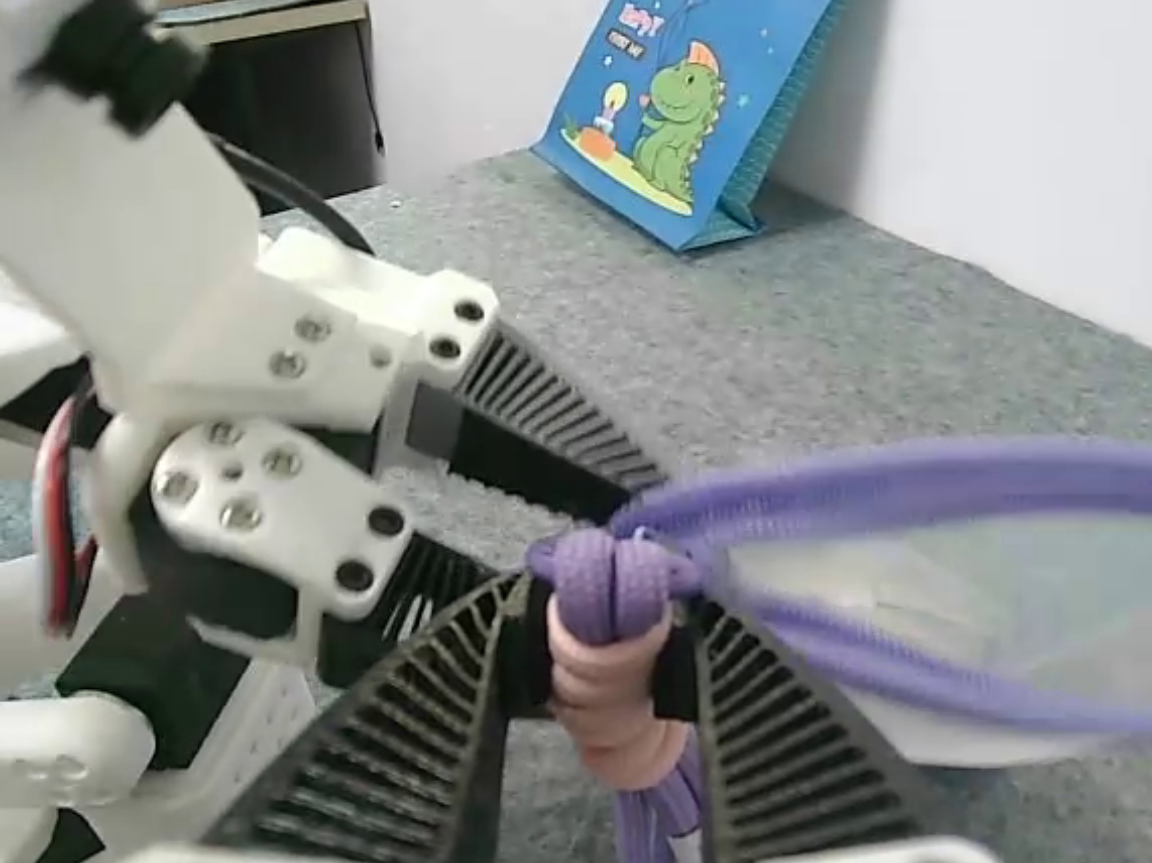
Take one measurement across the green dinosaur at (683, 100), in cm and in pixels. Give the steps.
Physical span ~ 10.3 cm
Edge pixels: (657, 187), (701, 42)
Span in pixels = sqrt((701 - 657)**2 + (187 - 42)**2) = 152 px
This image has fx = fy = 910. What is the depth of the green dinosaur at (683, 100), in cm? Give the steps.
Depth = focal length * physical span / span in pixels = 910 * 10.3 / 152 = 61.7 cm
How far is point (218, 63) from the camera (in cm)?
118.9
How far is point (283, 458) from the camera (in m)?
0.145
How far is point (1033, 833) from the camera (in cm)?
30.4
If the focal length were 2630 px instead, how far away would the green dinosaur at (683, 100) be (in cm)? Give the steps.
Depth = focal length * physical span / span in pixels = 2630 * 10.3 / 152 = 178.2 cm
